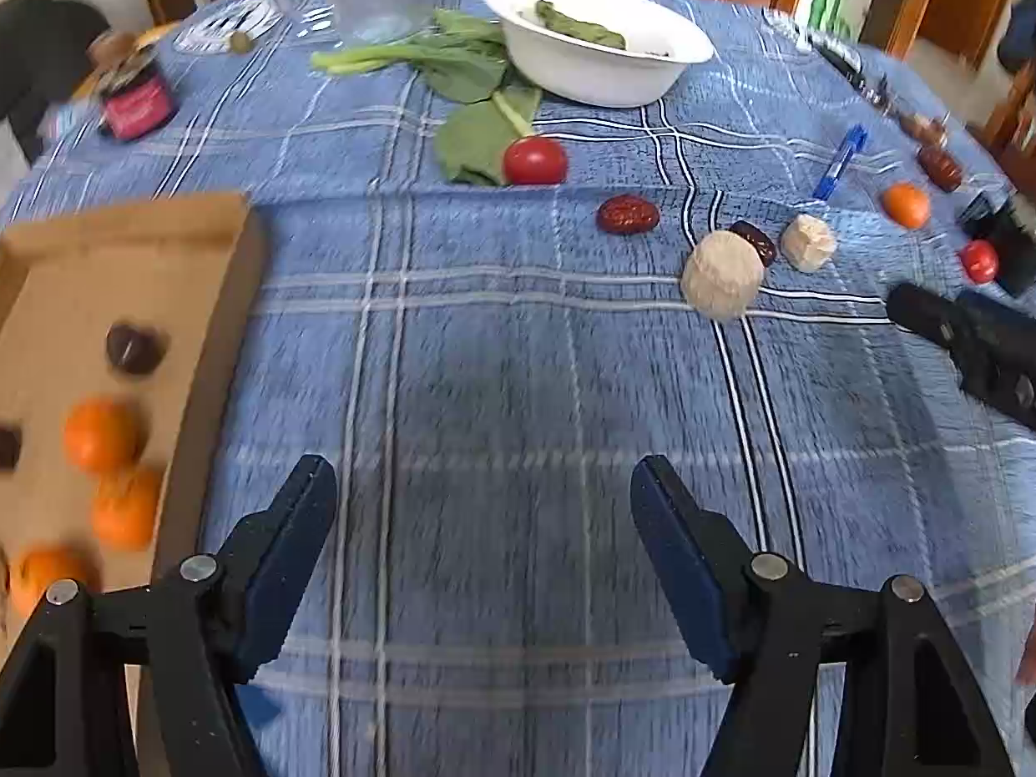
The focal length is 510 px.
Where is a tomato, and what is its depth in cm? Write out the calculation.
Location: (535, 161)
Edge pixels: (502, 161), (568, 161)
Span in pixels = 568 - 502 = 66 px
Actual span ≈ 3.2 cm
Distance = focal length * actual span / span in pixels = 510 * 3.2 / 66 = 24.7 cm
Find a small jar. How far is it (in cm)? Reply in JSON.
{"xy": [134, 107], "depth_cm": 29.1}
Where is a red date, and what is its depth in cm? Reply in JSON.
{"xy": [627, 215], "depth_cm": 23.2}
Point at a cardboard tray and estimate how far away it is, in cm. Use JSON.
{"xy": [45, 282], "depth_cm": 23.1}
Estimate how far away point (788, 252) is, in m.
0.231
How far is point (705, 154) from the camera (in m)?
0.281
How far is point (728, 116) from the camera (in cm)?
30.6
